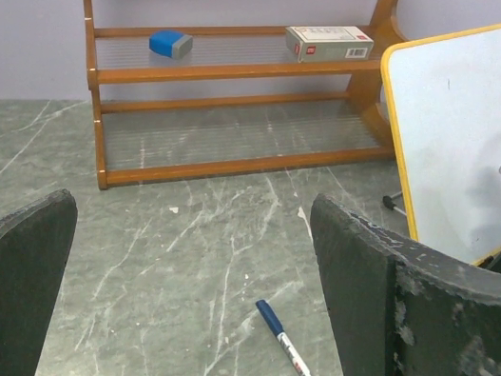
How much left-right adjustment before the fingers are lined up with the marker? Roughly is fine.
Right: 67 mm.
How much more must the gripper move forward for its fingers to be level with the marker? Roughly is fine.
About 72 mm.
